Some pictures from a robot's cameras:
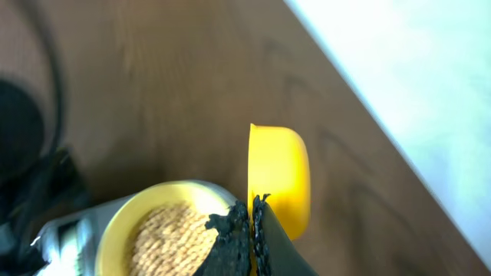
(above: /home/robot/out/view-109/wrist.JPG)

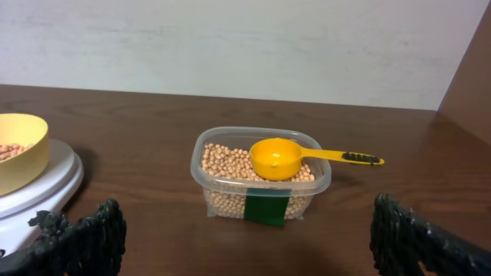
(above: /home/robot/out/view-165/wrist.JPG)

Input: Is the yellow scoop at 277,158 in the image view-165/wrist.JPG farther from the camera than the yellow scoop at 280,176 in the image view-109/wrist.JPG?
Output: Yep.
